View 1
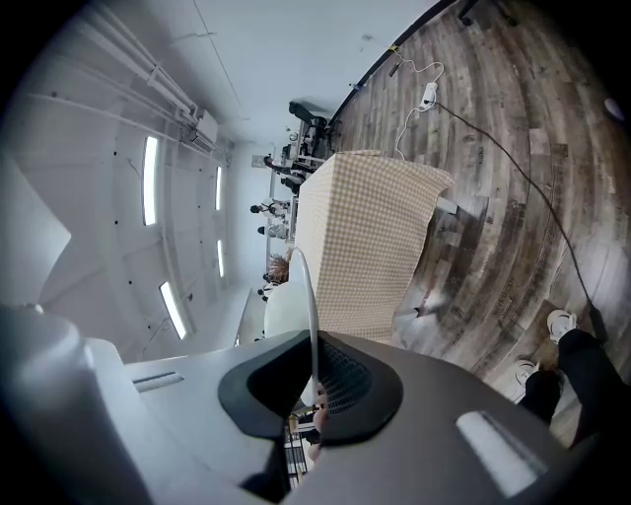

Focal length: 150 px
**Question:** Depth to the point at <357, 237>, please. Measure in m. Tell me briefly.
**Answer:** Roughly 0.52 m from the viewpoint.

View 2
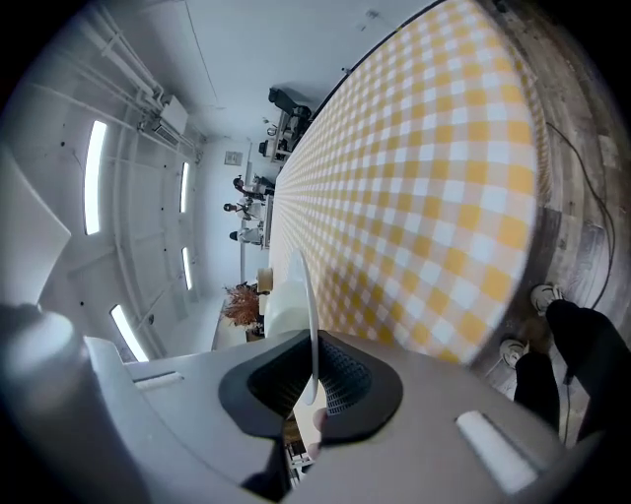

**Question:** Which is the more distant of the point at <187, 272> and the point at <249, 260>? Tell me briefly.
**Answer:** The point at <249, 260>.

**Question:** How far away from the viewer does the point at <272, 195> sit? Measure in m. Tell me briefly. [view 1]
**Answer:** Maybe 5.06 m.

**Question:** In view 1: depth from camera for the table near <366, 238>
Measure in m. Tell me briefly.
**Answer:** 0.53 m, roughly.

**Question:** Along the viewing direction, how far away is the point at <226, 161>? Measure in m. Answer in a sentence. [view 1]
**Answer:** The camera is 4.12 m from the point at <226, 161>.

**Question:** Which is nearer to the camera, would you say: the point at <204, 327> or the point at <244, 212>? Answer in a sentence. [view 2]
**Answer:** It's the point at <244, 212>.

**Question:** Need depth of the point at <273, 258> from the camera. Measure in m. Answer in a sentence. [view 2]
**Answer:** It's about 0.87 m away.

